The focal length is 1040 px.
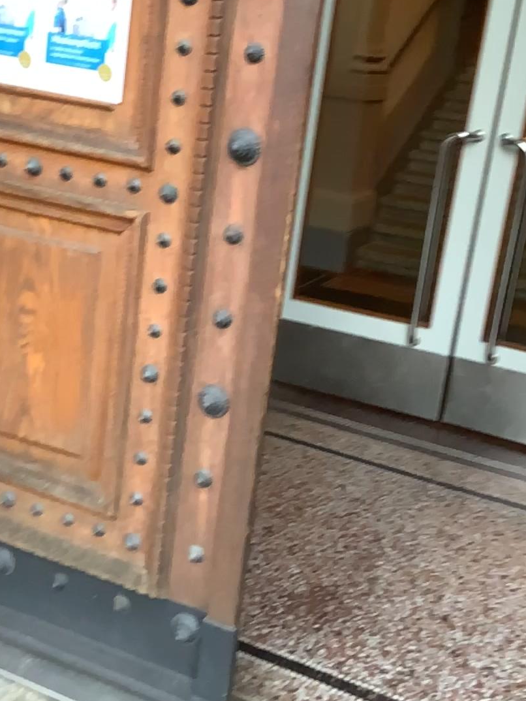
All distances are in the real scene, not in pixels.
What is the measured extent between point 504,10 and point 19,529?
9.21ft

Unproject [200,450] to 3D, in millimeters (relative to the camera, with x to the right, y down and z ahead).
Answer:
(-139, 223, 2349)

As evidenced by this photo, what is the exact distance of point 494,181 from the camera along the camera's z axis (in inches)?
166

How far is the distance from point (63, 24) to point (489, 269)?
8.26 ft

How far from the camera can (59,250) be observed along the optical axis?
2408 mm

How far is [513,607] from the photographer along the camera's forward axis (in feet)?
10.5

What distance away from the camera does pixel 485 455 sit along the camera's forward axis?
171 inches

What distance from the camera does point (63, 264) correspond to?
7.92 ft

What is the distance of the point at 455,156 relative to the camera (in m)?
4.31

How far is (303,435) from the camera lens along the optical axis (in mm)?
4285

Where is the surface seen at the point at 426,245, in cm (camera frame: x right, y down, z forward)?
(70, -45, 448)

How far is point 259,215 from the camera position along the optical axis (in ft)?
7.08

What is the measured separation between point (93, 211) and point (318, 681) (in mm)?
1318

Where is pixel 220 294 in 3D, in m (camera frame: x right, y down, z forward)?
(-0.09, -0.12, 2.25)

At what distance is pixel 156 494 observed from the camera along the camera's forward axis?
2413mm
